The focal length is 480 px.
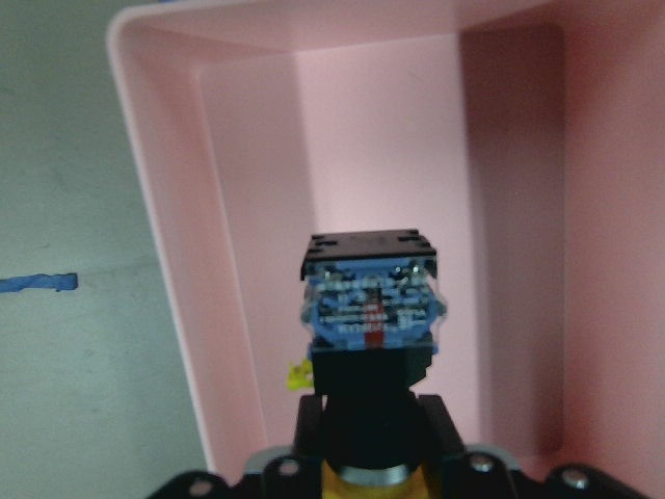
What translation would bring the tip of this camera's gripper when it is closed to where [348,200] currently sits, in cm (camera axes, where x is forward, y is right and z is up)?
(14.5, -0.3, 9.0)

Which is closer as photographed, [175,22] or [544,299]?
[175,22]

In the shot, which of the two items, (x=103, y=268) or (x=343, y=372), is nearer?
(x=343, y=372)

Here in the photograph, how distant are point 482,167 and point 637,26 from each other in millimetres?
105

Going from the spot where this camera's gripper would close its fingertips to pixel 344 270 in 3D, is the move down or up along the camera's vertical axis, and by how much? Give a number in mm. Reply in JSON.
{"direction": "up", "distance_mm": 53}

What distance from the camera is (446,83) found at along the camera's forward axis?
0.290m

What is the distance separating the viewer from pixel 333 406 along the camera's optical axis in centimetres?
13.4

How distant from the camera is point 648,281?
0.867ft

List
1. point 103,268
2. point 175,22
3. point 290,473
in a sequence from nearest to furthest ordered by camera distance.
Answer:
point 290,473 → point 175,22 → point 103,268

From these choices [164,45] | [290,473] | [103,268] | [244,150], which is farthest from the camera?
[103,268]

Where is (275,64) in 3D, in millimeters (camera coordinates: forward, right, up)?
(282, -34, 109)

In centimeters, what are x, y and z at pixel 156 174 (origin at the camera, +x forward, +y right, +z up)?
(23.2, -8.5, 3.7)

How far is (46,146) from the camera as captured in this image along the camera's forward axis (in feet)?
0.969

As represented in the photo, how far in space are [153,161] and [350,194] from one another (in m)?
0.123

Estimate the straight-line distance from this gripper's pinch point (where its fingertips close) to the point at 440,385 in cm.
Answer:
19.5

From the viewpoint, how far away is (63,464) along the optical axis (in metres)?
0.354

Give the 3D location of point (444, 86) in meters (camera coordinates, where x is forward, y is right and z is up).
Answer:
(0.290, 0.066, 0.099)

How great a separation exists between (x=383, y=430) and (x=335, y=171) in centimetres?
19.7

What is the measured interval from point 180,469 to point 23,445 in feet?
0.374

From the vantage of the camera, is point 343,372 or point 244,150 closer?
point 343,372

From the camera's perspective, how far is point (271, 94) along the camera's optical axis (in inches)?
11.30

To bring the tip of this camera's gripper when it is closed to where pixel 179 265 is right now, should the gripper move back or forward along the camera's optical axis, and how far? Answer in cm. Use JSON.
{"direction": "forward", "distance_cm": 8.3}

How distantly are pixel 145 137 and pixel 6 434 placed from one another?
26.6 centimetres

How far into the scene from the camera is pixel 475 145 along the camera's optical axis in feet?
0.984

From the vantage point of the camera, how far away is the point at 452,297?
1.066ft

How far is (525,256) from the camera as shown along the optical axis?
319 millimetres

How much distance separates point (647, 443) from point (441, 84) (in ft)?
0.805
